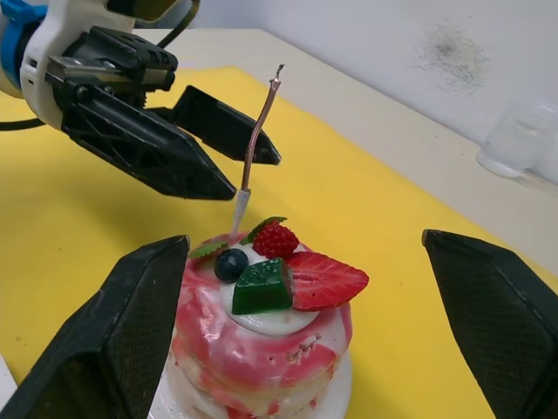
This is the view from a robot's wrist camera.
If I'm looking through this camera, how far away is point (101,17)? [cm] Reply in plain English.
In camera coordinates, point (101,17) has a depth of 16.9 cm.
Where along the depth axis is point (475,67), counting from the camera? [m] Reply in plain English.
Point (475,67) appears at a camera distance of 0.558 m.
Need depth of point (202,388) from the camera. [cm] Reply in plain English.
From where the picture was taken, point (202,388) is about 13.5 cm away.
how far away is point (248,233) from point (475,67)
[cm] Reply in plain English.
A string stretched from point (475,67) to point (248,233) would measure 57.8 cm.
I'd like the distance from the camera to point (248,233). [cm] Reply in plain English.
From where the picture was taken, point (248,233) is about 16.1 cm away.
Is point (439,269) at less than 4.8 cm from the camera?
no
